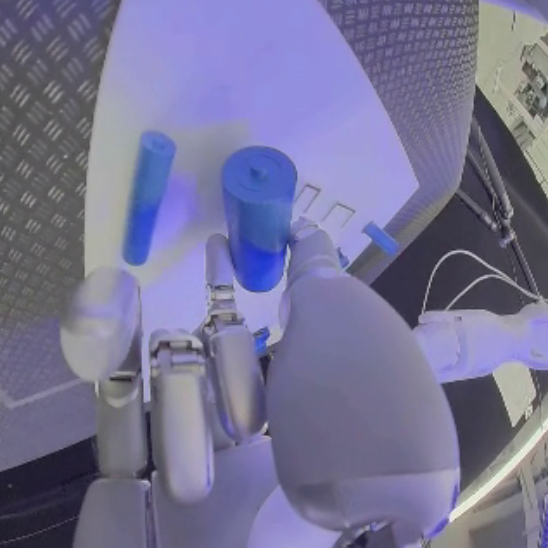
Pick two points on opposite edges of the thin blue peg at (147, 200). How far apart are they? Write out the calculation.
True size ≈ 5.0 cm
Edge pixels: (137, 266), (159, 133)
Size in pixels = √((159 − 137)² + (266 − 133)²) = 135 px
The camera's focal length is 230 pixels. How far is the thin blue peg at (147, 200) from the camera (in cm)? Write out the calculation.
Depth = focal length × true size / size in pixels = 230 × 5.0 / 135 = 8.5 cm
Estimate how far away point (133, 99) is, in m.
0.06
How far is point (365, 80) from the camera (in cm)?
10.8
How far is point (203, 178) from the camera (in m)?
0.10
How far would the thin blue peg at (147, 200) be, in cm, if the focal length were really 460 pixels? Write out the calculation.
Depth = focal length × true size / size in pixels = 460 × 5.0 / 135 = 17.0 cm
